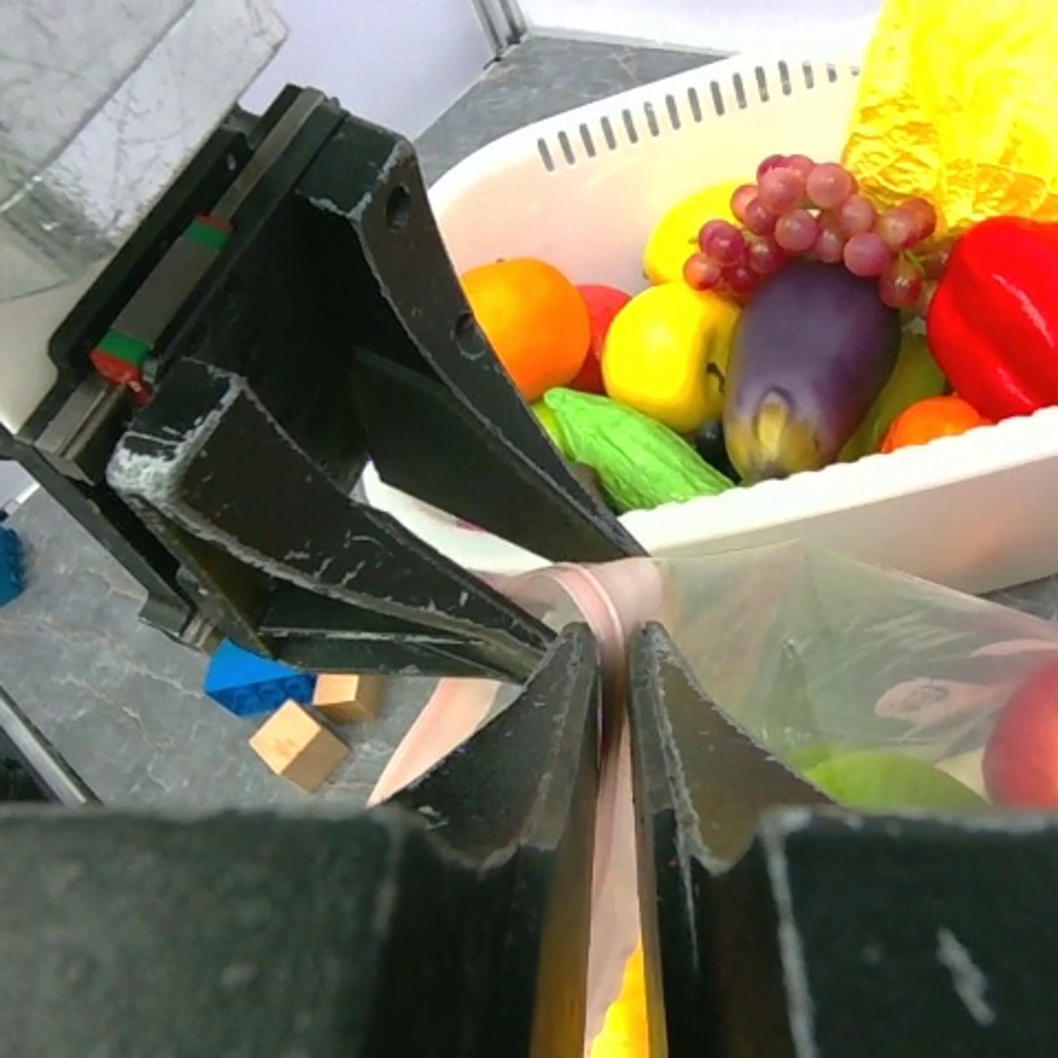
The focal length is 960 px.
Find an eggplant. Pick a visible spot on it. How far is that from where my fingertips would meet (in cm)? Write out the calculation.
Where the fingertips would meet: pixel (613, 639), depth ≈ 15.0 cm
Eggplant: pixel (818, 329), depth ≈ 39.8 cm
Forward = object depth - fingertip depth = 39.8 - 15.0 = 24.8 cm
Right of the fingertips ≈ 8.3 cm
Down from the fingertips ≈ -10.2 cm
Straight-line distance = √(forward² + right² + down²) = √(24.8² + 8.3² + (-10.2)²) = 28.1 cm
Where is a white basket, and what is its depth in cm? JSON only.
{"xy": [981, 508], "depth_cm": 35.1}
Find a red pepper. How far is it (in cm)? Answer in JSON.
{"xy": [1039, 318], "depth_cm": 33.9}
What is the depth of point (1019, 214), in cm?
37.5
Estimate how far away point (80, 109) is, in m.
0.096
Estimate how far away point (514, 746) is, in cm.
9.3
